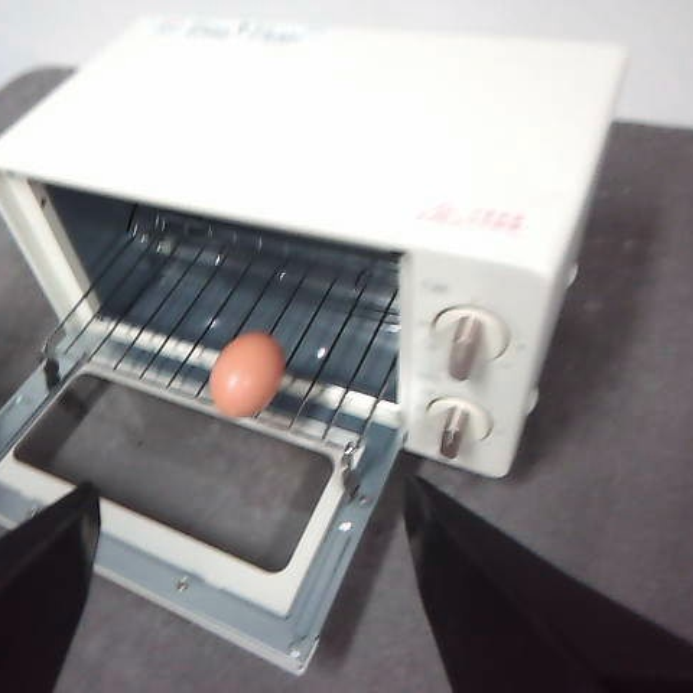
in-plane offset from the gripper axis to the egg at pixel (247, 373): 0.3 cm to the left, 9.1 cm down
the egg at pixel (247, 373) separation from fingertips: 28.2 cm
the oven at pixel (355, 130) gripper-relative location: 6.1 cm to the right, 5.1 cm up, 29.6 cm forward
